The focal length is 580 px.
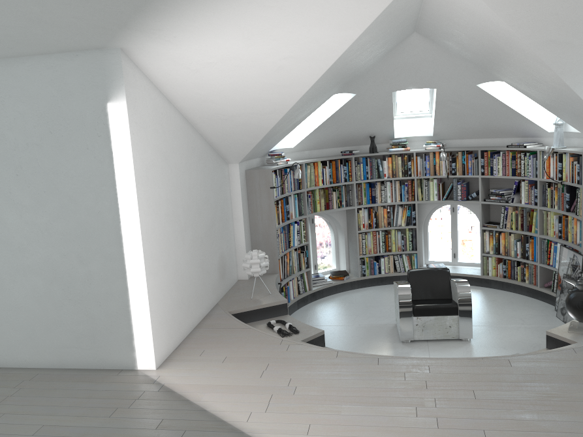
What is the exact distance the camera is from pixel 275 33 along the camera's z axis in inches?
164

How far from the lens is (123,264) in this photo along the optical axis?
470cm

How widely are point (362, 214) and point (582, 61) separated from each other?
4.57 meters

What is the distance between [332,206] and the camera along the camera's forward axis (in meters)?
8.66

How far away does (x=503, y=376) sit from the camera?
4.32 metres

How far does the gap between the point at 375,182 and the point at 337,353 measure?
4.38 m

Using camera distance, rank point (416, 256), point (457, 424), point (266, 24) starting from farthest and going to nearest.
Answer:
point (416, 256) > point (266, 24) > point (457, 424)

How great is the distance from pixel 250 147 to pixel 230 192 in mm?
818

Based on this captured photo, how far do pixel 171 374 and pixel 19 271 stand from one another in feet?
5.15

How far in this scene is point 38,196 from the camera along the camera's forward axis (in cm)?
472

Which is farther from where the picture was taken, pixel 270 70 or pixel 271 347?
pixel 271 347

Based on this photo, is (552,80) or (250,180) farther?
(250,180)

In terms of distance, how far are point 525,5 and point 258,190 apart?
4194 millimetres

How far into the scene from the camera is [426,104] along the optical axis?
2107 centimetres

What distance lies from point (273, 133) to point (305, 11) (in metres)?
2.72

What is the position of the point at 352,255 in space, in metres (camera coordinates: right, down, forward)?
(0.95, 0.57, 9.06)

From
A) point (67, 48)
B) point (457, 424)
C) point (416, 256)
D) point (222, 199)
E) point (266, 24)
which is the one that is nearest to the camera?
point (457, 424)

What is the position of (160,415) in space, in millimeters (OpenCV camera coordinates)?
(-920, 1379, 4078)

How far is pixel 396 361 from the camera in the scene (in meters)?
4.68

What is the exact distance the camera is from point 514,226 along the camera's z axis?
812 cm

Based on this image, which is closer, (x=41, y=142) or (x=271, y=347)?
(x=41, y=142)

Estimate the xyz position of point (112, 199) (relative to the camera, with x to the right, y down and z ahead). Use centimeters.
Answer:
(-143, -15, 461)

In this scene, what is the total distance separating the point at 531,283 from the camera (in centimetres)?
805
